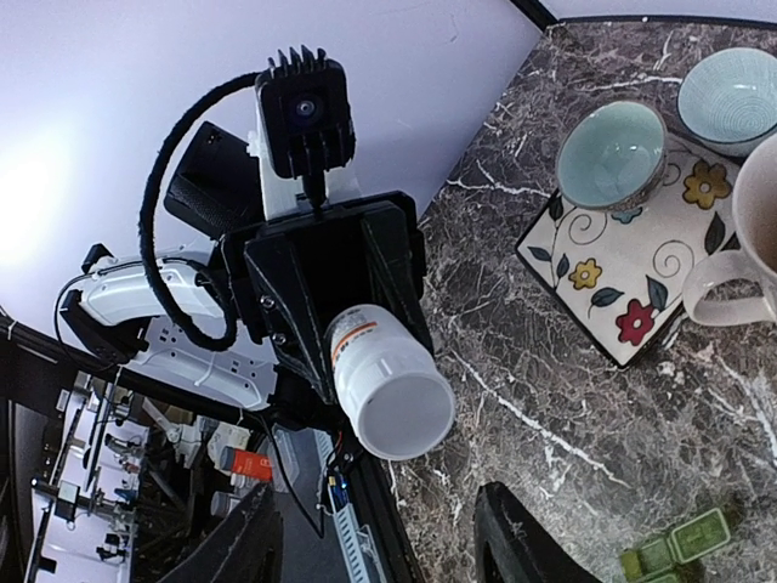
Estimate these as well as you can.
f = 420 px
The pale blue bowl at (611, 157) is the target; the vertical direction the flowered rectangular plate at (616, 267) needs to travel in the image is up.
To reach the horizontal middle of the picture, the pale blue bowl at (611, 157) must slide left.
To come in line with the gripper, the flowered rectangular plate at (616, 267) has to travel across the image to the left.
